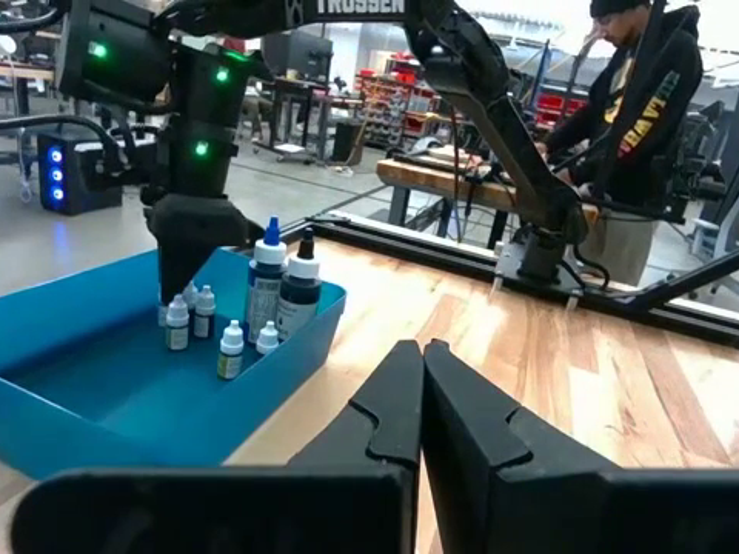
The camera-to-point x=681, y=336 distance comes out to 671 mm.
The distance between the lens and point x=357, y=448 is 61 mm.
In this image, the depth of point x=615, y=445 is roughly 409 mm.
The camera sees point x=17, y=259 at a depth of 2390 mm.
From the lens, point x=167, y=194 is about 392 mm away.
